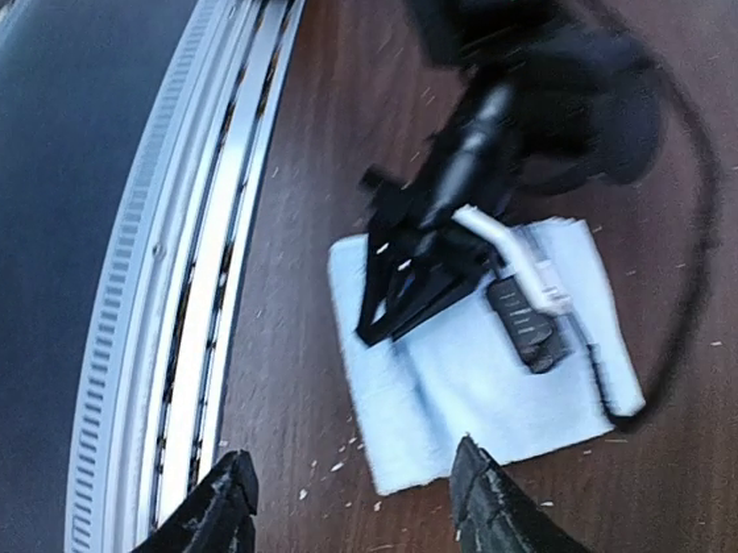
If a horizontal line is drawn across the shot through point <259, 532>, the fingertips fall above it.
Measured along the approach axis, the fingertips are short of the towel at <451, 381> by 16.3 cm.
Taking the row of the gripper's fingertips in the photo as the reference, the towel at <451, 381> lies above it.
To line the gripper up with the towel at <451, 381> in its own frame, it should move 6.9 cm to the right and 12.2 cm down.
